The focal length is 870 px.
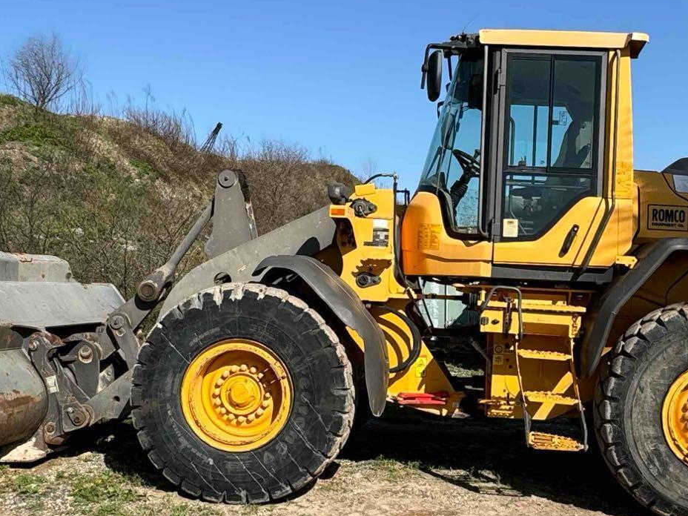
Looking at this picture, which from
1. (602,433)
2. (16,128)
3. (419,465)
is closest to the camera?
(602,433)

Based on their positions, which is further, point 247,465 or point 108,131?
point 108,131

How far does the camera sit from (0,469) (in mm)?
5843

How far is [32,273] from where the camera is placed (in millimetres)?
6651

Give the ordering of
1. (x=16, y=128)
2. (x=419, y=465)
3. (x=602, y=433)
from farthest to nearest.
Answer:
(x=16, y=128), (x=419, y=465), (x=602, y=433)

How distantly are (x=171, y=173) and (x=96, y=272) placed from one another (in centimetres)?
882

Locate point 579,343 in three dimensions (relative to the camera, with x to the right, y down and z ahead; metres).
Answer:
(1.52, 0.55, 5.48)

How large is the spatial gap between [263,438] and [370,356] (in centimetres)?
81

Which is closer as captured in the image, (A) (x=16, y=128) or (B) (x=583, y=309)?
(B) (x=583, y=309)

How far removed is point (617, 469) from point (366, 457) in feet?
6.98

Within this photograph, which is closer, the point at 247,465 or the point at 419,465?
the point at 247,465

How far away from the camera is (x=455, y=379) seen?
235 inches

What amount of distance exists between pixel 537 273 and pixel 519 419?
3.93 ft

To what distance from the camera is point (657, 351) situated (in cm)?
493

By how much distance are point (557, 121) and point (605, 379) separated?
5.45ft

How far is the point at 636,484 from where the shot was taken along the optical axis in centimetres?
489

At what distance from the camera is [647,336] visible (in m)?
4.93

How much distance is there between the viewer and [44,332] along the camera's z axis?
19.5ft

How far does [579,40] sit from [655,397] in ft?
7.43

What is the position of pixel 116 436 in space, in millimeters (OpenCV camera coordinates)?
(-1688, 1349, 6871)

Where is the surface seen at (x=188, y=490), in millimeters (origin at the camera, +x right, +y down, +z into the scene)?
(-901, 1378, 5330)

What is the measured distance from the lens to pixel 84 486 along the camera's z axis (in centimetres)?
553

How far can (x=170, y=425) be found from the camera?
5.40 metres
